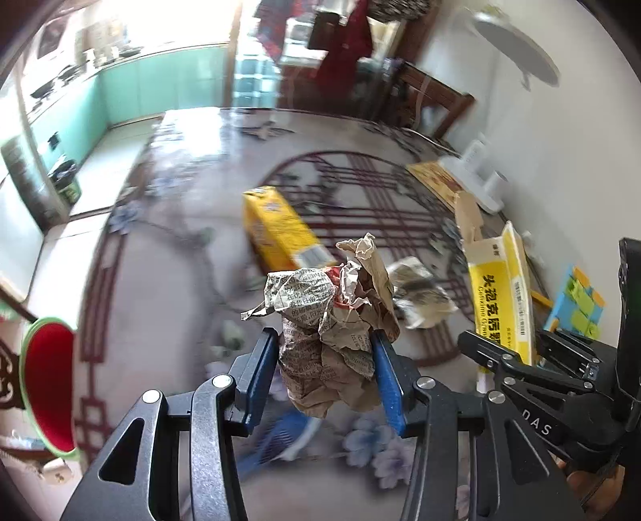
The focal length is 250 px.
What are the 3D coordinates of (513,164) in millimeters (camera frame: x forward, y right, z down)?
(491, 543, -298)

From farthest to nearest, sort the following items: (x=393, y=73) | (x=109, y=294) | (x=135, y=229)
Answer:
(x=393, y=73) → (x=135, y=229) → (x=109, y=294)

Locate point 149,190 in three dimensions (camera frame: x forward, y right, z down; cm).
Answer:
(31.3, -27.6, -12.8)

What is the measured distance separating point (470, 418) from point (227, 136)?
548 millimetres

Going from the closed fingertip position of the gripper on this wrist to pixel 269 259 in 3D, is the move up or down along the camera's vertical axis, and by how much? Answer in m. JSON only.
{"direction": "up", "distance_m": 0.048}

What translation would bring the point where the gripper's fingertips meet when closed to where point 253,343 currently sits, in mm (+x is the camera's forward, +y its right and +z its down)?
(110, -69, 40)

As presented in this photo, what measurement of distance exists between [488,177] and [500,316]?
2.140 ft

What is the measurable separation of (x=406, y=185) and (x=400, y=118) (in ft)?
2.003

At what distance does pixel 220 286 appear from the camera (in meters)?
0.265

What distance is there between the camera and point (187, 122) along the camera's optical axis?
1.439 feet

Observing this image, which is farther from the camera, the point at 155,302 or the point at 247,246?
the point at 247,246

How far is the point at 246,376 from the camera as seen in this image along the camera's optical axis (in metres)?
0.081

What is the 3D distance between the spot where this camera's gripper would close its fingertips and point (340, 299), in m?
0.033

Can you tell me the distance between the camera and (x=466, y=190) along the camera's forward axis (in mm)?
525

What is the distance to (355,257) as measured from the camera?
0.117m

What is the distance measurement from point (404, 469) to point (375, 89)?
1304mm

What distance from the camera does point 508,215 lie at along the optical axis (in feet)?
1.786

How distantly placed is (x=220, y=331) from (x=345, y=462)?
188 mm

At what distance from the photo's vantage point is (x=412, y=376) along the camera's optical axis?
0.268ft

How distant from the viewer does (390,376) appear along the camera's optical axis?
83 mm

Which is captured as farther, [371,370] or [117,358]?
[117,358]

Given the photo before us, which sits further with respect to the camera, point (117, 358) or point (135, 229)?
point (135, 229)

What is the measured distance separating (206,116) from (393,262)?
0.535m

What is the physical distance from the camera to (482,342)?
143 mm

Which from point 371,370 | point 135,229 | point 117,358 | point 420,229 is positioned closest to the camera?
point 371,370

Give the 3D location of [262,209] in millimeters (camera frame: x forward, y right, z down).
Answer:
(261, -65, -68)

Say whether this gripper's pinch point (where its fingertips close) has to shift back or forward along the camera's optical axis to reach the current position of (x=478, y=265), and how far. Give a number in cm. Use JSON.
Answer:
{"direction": "forward", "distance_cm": 3.0}
